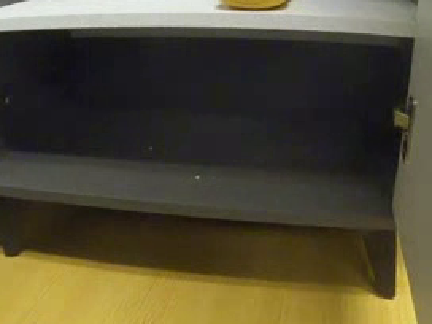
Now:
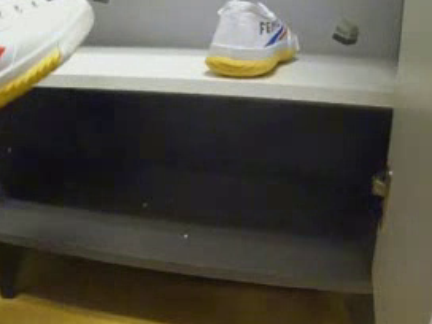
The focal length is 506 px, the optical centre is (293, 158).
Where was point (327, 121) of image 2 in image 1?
[343, 55]
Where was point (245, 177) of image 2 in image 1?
[251, 119]
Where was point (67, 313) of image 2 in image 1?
[75, 267]
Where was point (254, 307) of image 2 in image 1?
[268, 251]
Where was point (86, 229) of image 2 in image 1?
[93, 177]
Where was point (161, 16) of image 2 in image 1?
out of view
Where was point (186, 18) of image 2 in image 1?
out of view
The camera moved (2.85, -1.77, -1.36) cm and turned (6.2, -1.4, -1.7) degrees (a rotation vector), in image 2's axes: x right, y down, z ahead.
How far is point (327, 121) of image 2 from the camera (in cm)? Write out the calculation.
Same point in image 1: (343, 55)
Lens distortion: too large to triangulate
Estimated depth ≈ 75.1 cm
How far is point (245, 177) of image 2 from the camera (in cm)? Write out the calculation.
Same point in image 1: (251, 119)
Lens distortion: too large to triangulate
Estimated depth ≈ 72.7 cm
